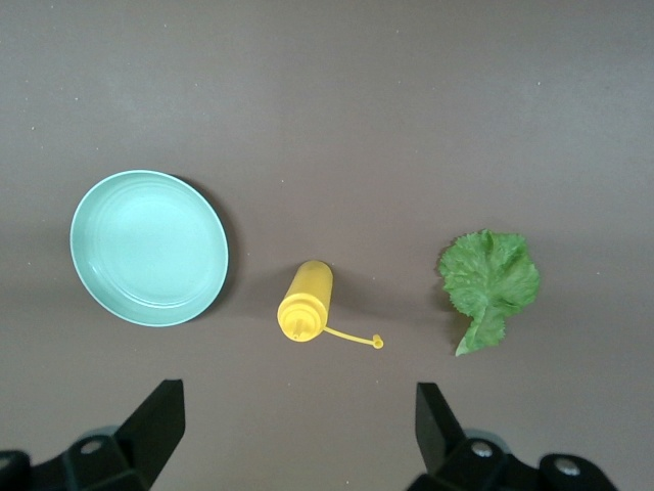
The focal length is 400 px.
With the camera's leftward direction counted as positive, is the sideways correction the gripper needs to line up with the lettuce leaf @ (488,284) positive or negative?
negative

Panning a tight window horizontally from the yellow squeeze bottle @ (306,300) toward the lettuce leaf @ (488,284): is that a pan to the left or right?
right

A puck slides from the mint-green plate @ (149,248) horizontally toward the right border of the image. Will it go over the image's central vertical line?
yes

